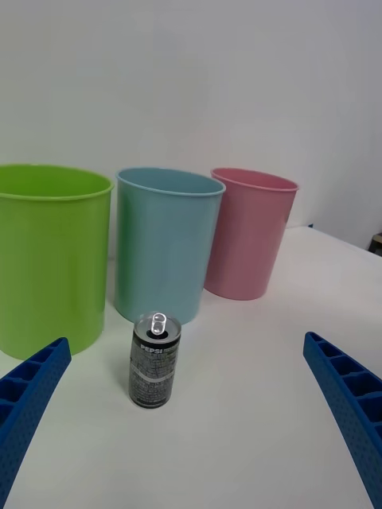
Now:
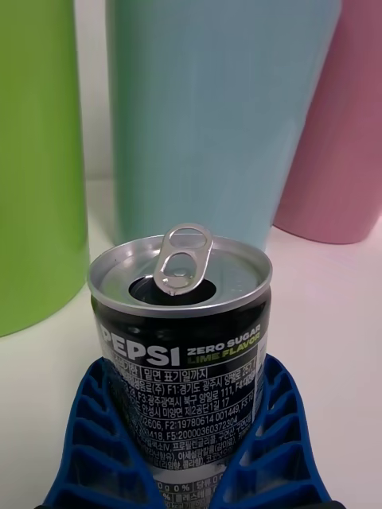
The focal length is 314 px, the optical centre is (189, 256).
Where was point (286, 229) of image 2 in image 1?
[213, 292]
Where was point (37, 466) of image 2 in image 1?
[98, 405]
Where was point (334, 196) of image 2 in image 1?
[235, 274]
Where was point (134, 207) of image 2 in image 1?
[127, 289]
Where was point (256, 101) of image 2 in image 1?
[183, 245]
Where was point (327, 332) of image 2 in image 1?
[227, 348]
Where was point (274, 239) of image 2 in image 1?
[205, 299]
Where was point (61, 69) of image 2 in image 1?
[104, 242]
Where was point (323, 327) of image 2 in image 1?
[226, 345]
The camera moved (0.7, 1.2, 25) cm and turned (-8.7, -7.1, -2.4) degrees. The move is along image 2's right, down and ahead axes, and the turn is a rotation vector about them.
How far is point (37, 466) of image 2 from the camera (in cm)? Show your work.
Match in image 1: (98, 405)
Lens distortion: small
Corrected for the turn = (98, 405) rotated by (8.7, 7.1, 2.4) degrees = (138, 344)
Shift in y = 344 − 466 = -122 px
Pixels from centre = 344 − 256 = 88 px
Depth = (focal length × move down − pixels from centre × move ahead) ÷ shift = (314 × 1.2 − 88 × 25) ÷ (-122) = (376.8 − 2200) ÷ (-122) = -1823.2 ÷ (-122) = 14.9 cm
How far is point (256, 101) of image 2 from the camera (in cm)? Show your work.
Match in image 1: (183, 245)
Lens distortion: small
Corrected for the turn = (183, 245) rotated by (8.7, 7.1, 2.4) degrees = (224, 197)
Shift in y = 197 − 101 = 96 px
Pixels from centre = 197 − 256 = -59 px
Depth = (focal length × move down − pixels from centre × move ahead) ÷ shift = (314 × 1.2 − (-59) × 25) ÷ 96 = (376.8 − (-1475)) ÷ 96 = 1851.8 ÷ 96 = 19.3 cm
